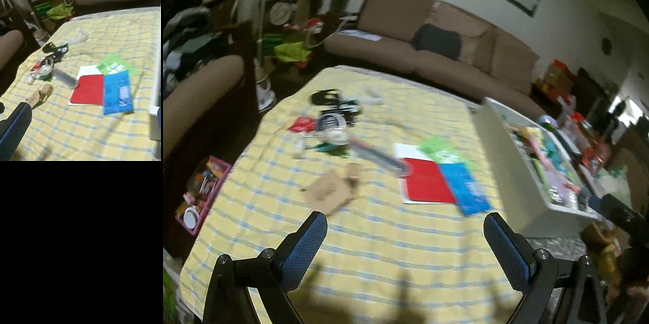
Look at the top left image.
<question>i need the depth for the red card at x=89, y=90
Use cm. No need to be exact.</question>
<answer>The depth is 39 cm.</answer>
<question>How far away from the viewer does the green packet at x=113, y=67 sit? Use cm. No need to be exact.</question>
<answer>About 42 cm from the camera.</answer>
<question>Could you tell me the width of the blue packet at x=118, y=93? Use cm. No need to be exact.</question>
<answer>I'd put it at 6 cm.</answer>
